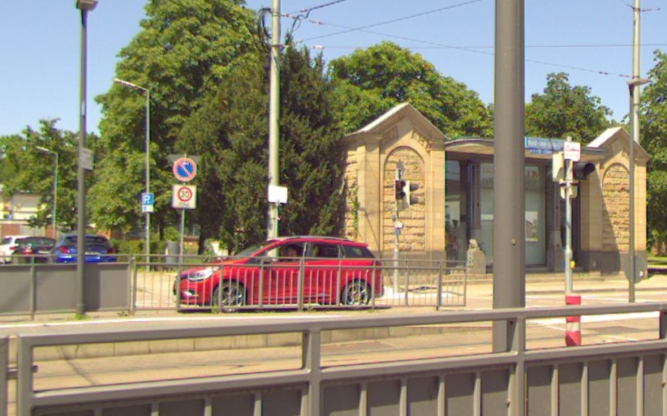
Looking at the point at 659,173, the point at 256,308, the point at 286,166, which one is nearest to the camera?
the point at 256,308

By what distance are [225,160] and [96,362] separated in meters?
14.5

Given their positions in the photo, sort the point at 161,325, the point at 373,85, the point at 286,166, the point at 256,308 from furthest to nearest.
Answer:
the point at 373,85, the point at 286,166, the point at 256,308, the point at 161,325

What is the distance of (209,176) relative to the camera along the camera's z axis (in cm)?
2417

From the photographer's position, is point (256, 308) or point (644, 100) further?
point (644, 100)

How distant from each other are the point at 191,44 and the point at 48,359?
29900 mm

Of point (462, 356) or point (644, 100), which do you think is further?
point (644, 100)

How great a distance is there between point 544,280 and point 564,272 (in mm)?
3003

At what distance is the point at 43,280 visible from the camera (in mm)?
12543

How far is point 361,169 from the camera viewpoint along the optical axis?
24.0m

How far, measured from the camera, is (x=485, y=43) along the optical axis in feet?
8.65

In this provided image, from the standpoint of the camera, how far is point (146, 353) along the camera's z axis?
1000 centimetres

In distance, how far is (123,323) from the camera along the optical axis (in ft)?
34.3

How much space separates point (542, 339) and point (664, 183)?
2168cm

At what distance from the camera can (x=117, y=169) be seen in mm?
37545

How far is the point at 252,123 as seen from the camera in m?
23.8

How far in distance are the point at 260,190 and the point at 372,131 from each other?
148 inches

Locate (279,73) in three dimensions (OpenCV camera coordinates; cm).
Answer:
(-159, -390, 2454)

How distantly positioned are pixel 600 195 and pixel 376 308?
17.0 meters

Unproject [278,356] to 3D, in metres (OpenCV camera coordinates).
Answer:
(-0.65, 1.74, 9.80)

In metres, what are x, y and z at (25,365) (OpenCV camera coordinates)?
(-3.41, 1.70, 9.30)

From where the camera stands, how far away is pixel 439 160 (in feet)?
82.6

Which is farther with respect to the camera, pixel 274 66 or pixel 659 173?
pixel 659 173
